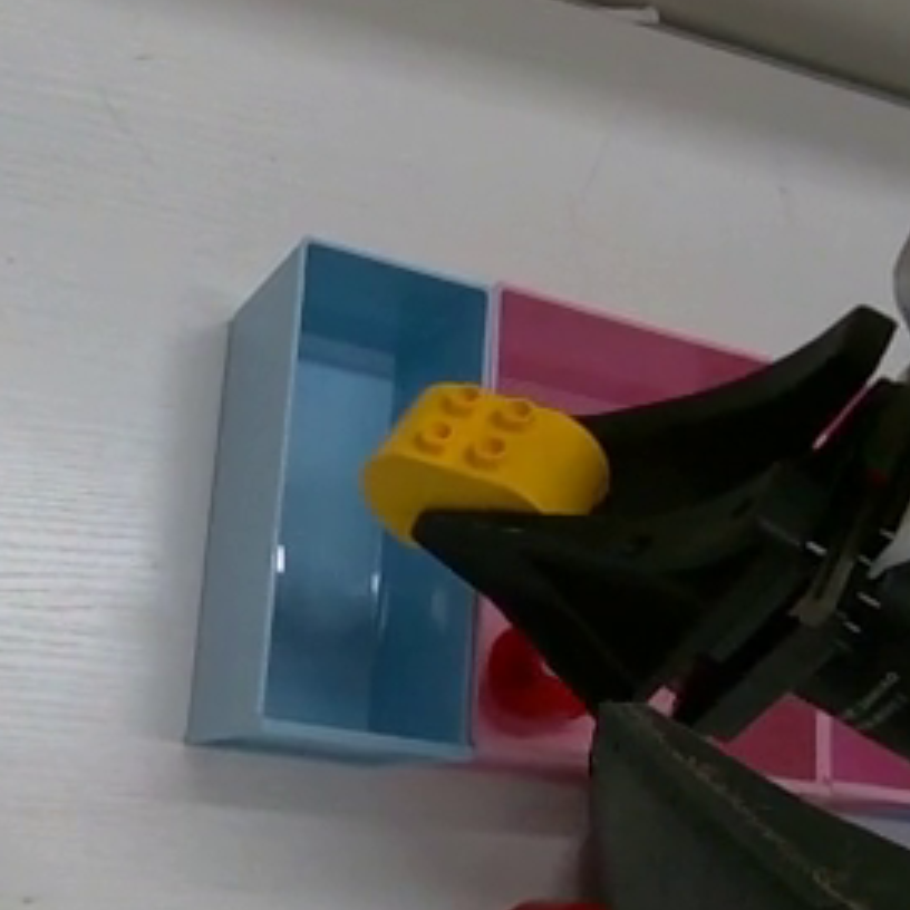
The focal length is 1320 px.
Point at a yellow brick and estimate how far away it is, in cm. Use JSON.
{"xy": [466, 449], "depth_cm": 36.1}
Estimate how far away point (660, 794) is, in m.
0.123
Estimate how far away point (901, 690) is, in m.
0.305
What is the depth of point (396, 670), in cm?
48.1
